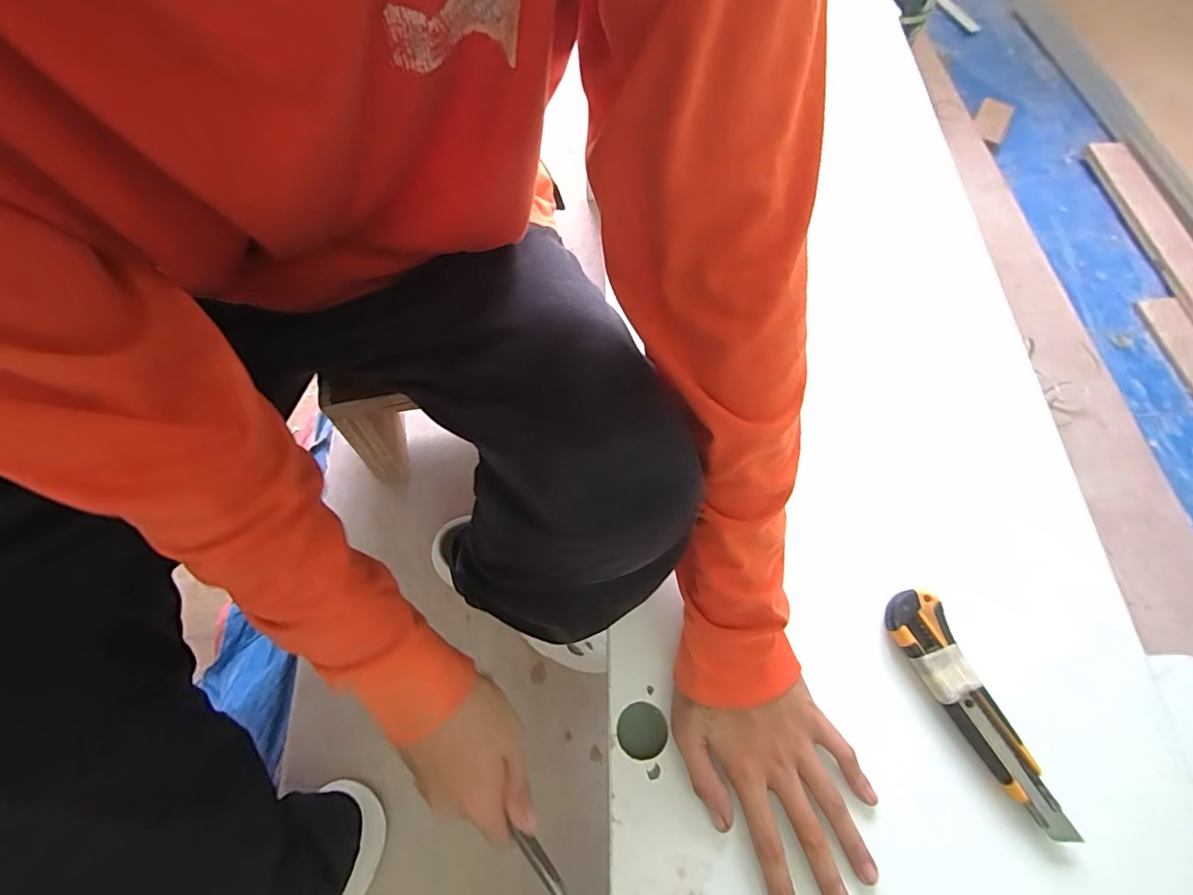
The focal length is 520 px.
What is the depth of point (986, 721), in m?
0.340
